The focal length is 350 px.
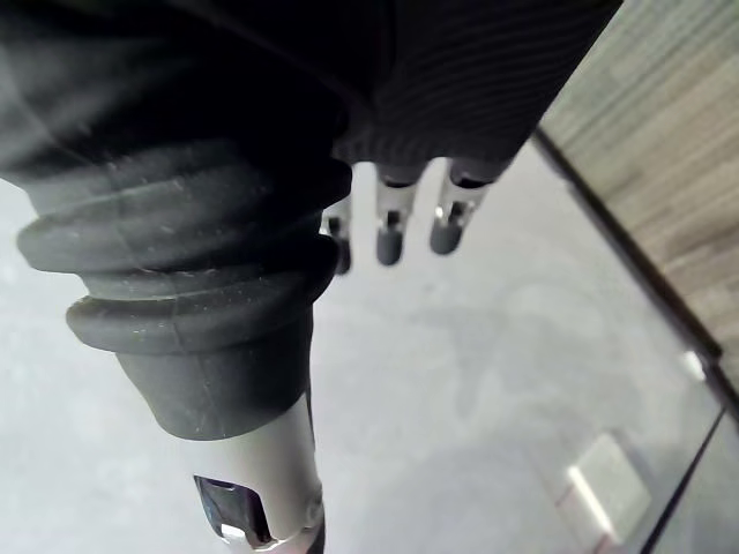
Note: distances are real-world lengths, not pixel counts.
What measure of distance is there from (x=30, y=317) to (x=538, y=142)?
0.761 meters

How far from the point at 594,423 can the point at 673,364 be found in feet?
0.803

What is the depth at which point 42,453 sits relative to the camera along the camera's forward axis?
0.770ft

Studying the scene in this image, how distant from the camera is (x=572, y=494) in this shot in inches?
15.48

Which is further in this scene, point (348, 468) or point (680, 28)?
point (680, 28)

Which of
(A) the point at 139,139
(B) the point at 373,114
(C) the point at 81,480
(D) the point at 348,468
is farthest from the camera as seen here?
(D) the point at 348,468

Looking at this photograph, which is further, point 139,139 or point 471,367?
point 471,367

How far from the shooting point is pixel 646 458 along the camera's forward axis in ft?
1.517

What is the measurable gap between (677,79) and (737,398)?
50.2cm

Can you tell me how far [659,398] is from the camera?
51.8cm

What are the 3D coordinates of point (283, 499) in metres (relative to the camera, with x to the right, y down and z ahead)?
(-0.020, 0.054, 0.089)

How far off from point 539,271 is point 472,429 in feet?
0.884

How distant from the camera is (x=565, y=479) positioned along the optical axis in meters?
0.397

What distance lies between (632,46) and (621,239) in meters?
0.291

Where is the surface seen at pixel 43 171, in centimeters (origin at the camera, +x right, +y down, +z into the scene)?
(-4.1, -1.5, 4.5)

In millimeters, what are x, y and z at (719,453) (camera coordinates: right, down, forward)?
(564, 257, 533)

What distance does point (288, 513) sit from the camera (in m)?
0.093

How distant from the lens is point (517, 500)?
0.364 m

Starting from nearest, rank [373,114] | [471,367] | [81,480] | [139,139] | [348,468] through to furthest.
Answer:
1. [139,139]
2. [373,114]
3. [81,480]
4. [348,468]
5. [471,367]

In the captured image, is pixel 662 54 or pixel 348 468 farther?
pixel 662 54

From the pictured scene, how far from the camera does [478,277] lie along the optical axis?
1.520 ft

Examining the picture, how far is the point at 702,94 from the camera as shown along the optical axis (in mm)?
461

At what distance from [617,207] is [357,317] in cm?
51.9
